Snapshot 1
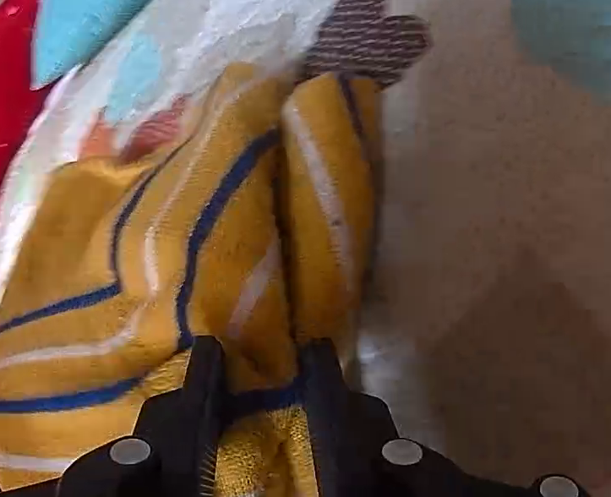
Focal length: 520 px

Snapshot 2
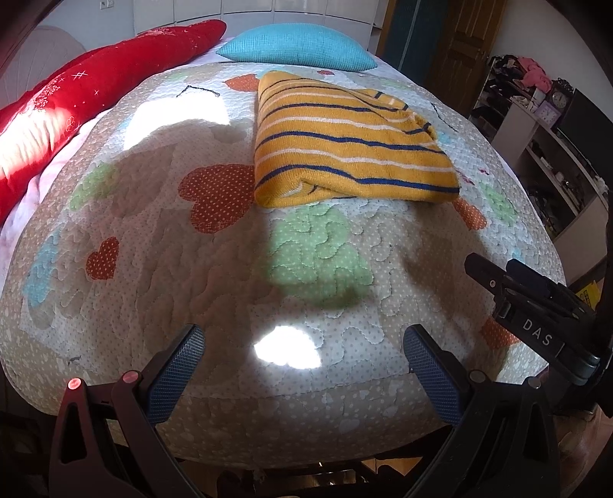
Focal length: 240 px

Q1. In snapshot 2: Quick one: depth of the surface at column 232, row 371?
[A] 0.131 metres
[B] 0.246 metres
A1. A

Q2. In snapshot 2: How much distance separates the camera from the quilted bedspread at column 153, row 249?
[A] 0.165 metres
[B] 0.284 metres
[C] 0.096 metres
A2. A

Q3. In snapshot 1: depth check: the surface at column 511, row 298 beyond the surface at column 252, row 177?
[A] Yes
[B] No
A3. B

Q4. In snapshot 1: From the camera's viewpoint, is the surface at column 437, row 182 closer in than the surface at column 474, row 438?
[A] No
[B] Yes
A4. A

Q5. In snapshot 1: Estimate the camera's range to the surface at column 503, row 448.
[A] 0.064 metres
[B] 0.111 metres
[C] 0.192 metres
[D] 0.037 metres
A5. B

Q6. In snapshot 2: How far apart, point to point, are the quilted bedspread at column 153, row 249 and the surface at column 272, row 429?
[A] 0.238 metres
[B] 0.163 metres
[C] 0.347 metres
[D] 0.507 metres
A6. B

